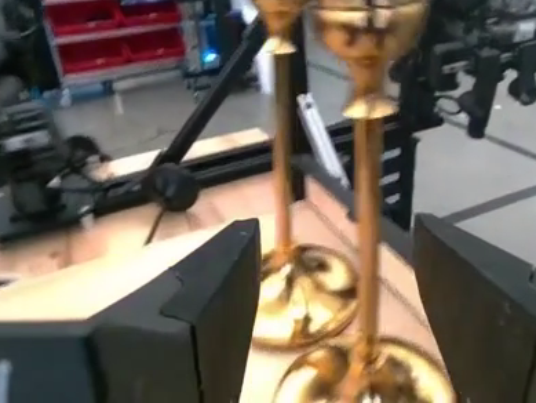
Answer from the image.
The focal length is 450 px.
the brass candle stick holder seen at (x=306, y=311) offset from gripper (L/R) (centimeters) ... 0.8 left
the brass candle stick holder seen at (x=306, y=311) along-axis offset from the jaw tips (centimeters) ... 6.1
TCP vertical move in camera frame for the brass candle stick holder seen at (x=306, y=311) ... down
